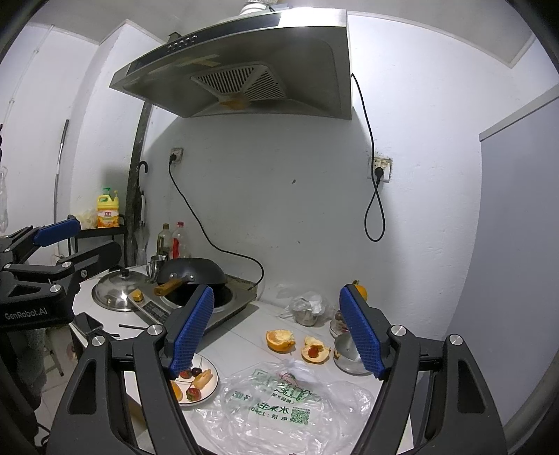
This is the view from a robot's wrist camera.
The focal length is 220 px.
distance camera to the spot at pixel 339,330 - 69.7 cm
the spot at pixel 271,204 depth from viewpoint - 89.4 cm
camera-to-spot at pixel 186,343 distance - 8.1 cm
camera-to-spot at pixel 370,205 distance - 76.1 cm
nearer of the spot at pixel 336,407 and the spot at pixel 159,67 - the spot at pixel 336,407
